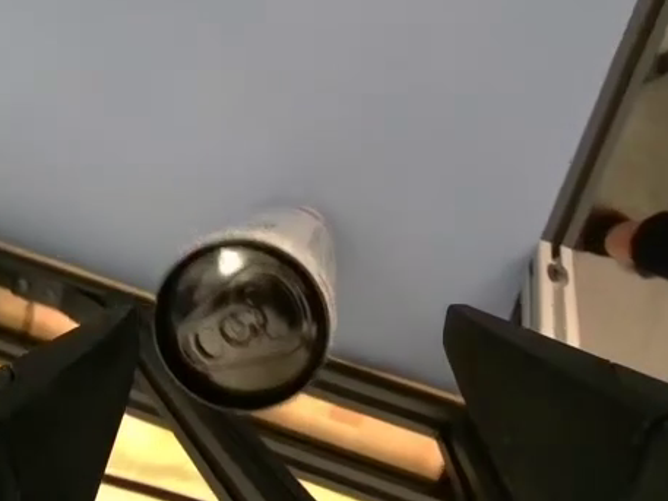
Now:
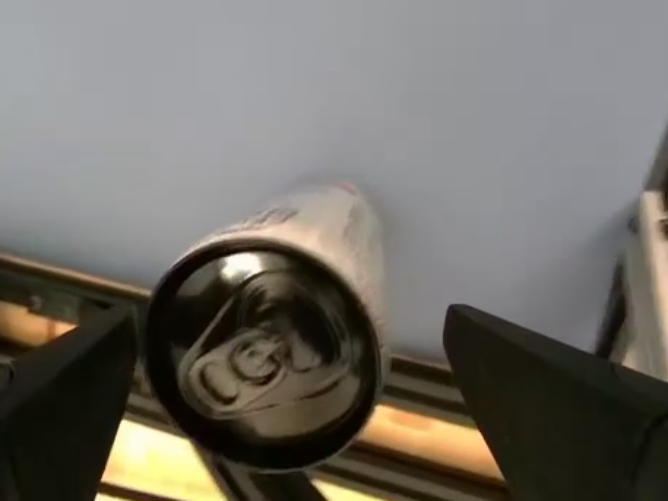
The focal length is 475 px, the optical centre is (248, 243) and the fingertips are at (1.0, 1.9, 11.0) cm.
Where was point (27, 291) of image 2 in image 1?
[13, 274]
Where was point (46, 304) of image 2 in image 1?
[30, 288]
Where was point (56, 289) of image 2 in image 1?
[40, 275]
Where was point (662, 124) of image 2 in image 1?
[559, 184]
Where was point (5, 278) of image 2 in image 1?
out of view
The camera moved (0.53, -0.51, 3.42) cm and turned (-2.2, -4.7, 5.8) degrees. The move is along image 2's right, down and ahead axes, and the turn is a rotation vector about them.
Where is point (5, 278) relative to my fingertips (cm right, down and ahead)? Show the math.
Same point in image 1: out of view, so can't triangulate
Depth by eye ≈ 26.2 cm
Right of the camera = (x - centre x) · depth / focal length = (5 - 248) · 26.2 / 475 = -13.4 cm
Down from the camera = (y - centre y) · depth / focal length = (278 - 243) · 26.2 / 475 = 1.9 cm
Offset = (right, down, depth) - fingertips = (-13.4, 1.9, 26.2) - (1.0, 1.9, 11.0) = (-14.4, 0.0, 15.2) cm
Between the fingers? no
